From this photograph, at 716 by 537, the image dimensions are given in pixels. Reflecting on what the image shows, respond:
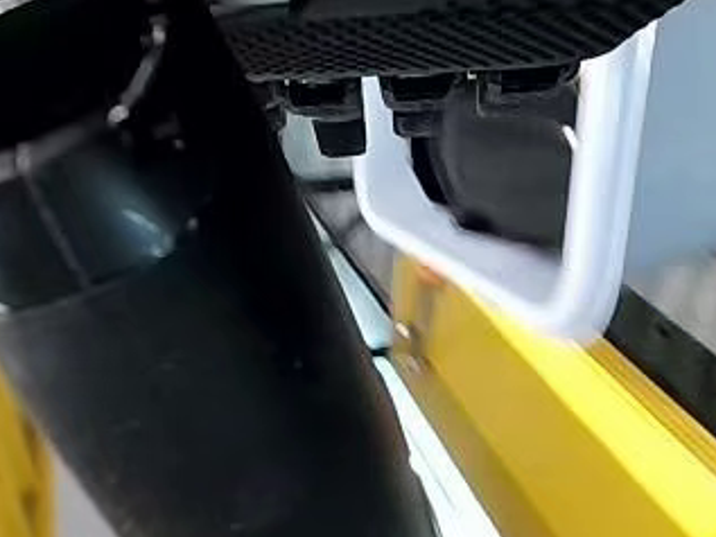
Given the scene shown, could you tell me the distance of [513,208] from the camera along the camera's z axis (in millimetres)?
617

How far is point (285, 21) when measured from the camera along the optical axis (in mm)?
71

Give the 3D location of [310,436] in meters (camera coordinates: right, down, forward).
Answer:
(-0.005, 0.019, 0.073)

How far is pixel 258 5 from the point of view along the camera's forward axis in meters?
0.066

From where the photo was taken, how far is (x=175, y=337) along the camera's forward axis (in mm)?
62

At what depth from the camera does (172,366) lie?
2.48 inches

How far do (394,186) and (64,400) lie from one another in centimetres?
72.3

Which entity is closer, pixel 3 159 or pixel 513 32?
pixel 3 159

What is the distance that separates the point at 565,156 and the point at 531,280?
103 mm

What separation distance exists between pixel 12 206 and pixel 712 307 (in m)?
0.980

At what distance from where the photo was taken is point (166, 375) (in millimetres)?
63

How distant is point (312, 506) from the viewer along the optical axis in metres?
0.076

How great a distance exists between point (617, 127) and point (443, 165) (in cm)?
31.5

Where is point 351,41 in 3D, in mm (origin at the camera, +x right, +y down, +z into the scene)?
(-1, -25, 78)

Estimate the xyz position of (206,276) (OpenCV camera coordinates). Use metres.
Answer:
(-0.014, 0.001, 0.062)

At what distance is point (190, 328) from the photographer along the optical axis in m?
0.062

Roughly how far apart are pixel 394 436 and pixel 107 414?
0.121 ft

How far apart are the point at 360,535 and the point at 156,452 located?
2.9 centimetres

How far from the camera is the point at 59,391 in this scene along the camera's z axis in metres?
0.063

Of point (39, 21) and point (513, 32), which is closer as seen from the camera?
point (39, 21)
